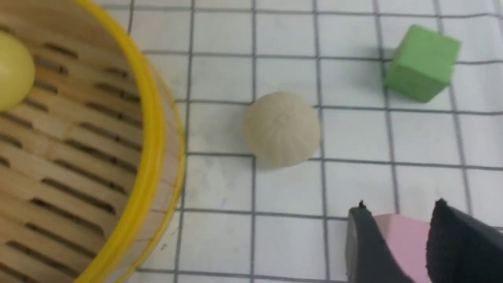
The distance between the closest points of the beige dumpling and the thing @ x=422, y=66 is 2.3 in.
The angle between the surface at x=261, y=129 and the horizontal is 33°.
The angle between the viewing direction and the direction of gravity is 19°.
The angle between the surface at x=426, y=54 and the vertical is 88°.
